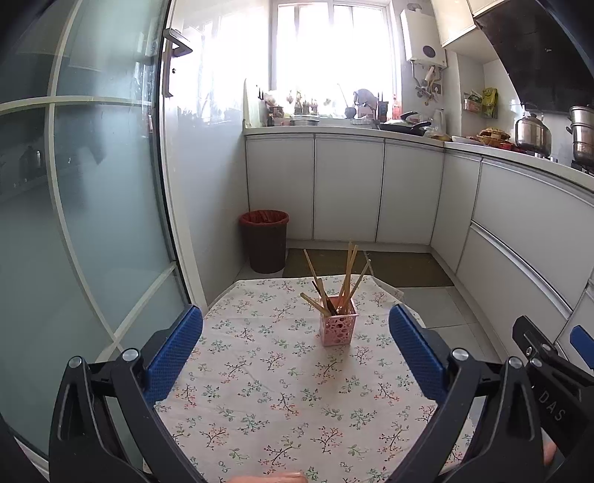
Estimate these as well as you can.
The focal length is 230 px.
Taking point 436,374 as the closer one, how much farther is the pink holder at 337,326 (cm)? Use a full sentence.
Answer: Taking point 436,374 as the reference, the pink holder at 337,326 is farther away by 41.7 cm.
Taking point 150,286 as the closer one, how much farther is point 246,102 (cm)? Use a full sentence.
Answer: Taking point 150,286 as the reference, point 246,102 is farther away by 72.5 cm.
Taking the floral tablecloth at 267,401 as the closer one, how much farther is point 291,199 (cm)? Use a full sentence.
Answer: Taking the floral tablecloth at 267,401 as the reference, point 291,199 is farther away by 99.3 cm.
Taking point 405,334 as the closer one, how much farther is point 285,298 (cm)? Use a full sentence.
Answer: Taking point 405,334 as the reference, point 285,298 is farther away by 57.7 cm.
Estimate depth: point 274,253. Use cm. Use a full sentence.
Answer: Point 274,253 sits 123.7 cm from the camera.
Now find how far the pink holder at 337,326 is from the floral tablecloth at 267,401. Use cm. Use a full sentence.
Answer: The pink holder at 337,326 lies at a distance from the floral tablecloth at 267,401 of about 22.2 cm.
